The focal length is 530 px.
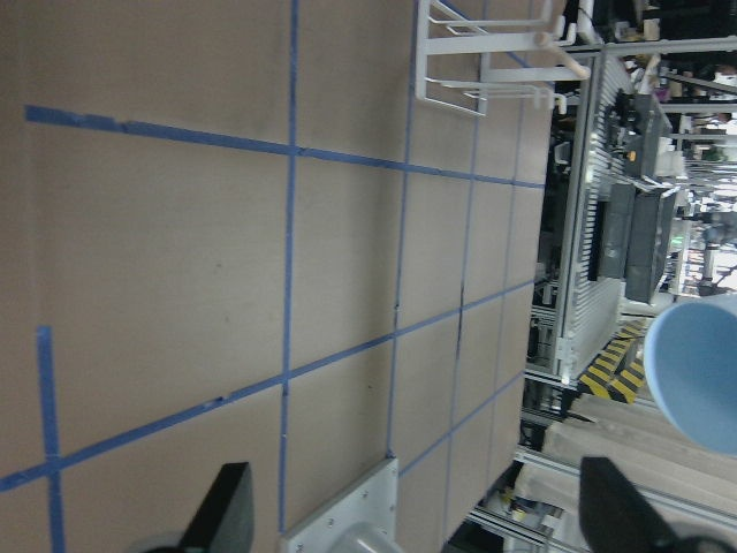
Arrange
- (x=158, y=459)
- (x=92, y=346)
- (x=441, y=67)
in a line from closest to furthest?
(x=92, y=346)
(x=158, y=459)
(x=441, y=67)

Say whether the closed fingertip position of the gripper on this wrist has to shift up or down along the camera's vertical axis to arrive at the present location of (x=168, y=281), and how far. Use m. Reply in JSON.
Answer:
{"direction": "up", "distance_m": 0.055}

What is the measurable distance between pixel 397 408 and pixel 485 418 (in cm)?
45.0

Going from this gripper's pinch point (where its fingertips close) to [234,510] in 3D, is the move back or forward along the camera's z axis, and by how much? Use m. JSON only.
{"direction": "back", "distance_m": 0.034}

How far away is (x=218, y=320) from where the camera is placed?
494 millimetres

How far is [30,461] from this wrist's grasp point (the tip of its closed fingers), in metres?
0.33

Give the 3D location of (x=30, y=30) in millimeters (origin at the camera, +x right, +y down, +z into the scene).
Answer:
(-210, -153, 327)

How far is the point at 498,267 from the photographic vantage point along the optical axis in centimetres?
113.4

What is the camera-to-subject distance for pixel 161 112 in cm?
41.3

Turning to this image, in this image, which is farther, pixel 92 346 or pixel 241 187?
pixel 241 187

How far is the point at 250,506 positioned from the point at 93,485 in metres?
0.34

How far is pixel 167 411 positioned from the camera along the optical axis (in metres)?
0.46

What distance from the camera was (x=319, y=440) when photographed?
2.180 ft

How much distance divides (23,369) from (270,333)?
23.9 centimetres

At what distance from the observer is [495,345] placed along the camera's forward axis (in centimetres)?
119.4

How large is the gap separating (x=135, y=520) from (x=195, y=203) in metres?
0.27

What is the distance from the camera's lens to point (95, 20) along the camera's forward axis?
0.36 m

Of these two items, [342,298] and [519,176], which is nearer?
[342,298]

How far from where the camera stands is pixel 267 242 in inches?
20.98

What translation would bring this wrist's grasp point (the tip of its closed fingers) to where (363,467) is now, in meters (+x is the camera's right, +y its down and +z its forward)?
(-0.024, 0.213, 0.607)

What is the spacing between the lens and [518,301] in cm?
129.0

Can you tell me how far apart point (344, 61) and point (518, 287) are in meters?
0.82

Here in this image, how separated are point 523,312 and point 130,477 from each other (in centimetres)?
107.9

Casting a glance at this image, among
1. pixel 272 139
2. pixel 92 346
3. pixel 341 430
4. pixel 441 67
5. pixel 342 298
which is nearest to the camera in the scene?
pixel 92 346

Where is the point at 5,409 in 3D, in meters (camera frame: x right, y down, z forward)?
(-0.240, 0.086, 0.349)

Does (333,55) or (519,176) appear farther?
(519,176)

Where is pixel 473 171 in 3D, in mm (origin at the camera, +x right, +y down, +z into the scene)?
(179, -189, 935)
